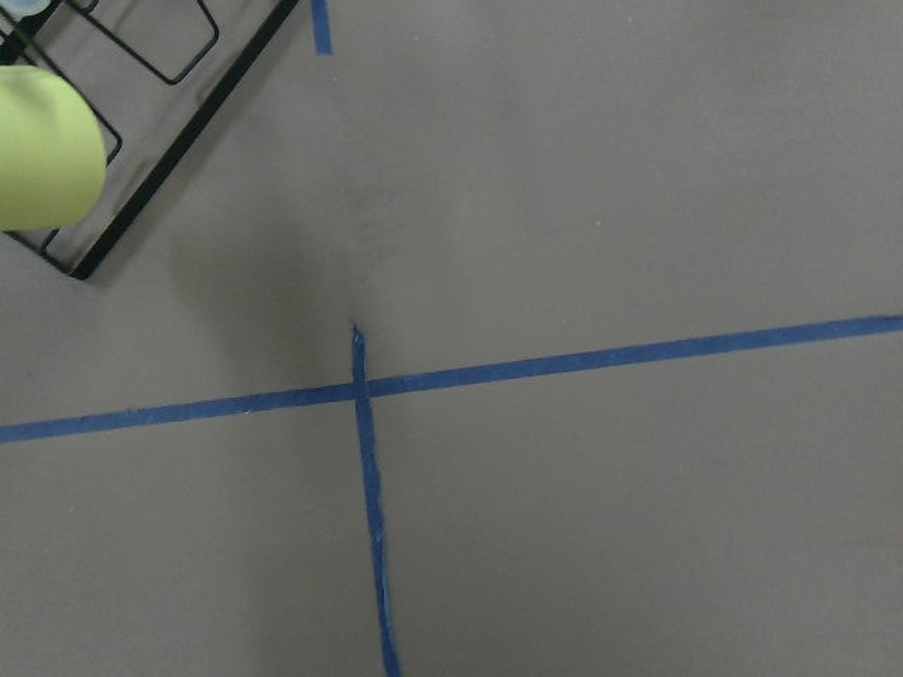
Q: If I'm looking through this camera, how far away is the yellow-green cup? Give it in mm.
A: 286 mm
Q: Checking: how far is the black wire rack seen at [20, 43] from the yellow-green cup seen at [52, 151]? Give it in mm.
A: 195 mm
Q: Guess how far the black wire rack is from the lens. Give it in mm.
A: 414 mm
